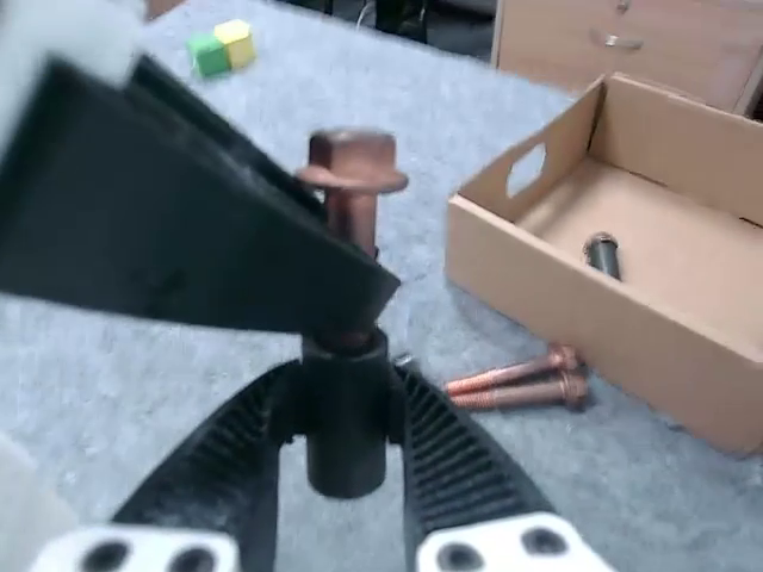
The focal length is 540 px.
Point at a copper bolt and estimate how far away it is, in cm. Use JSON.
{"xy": [563, 358], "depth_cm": 27.7}
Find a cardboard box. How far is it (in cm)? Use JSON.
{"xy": [652, 167], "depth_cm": 37.6}
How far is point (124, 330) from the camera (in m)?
0.32
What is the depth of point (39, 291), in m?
0.07
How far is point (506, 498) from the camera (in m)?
0.09
